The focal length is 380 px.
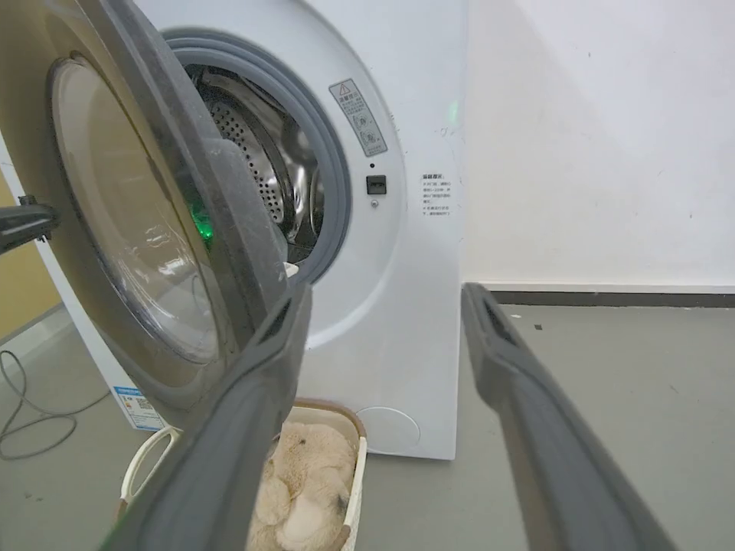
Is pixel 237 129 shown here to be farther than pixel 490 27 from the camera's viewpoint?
Yes

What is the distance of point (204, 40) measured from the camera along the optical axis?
0.395 metres

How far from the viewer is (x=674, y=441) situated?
62.6 centimetres

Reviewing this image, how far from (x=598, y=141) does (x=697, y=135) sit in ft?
0.672

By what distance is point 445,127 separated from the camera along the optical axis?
37.2 centimetres

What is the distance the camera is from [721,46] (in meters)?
0.676

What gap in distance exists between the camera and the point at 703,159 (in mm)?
781

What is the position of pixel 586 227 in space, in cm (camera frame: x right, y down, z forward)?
(53.3, -11.6, 89.2)

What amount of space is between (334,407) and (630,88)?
85.4cm

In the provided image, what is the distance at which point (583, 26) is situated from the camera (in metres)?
0.707

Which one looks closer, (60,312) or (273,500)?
(273,500)

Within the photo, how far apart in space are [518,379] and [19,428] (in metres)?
1.135

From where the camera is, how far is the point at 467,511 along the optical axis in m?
0.570

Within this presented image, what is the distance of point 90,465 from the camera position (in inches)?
27.95

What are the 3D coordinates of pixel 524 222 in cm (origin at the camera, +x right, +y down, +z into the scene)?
(38.8, -13.1, 91.6)

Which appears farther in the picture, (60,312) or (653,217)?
(60,312)

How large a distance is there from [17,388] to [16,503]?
0.409m

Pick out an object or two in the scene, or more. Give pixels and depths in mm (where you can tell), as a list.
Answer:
- door (119,229)
- white wall (657,115): 758 mm
- steel drum (258,153): 832 mm
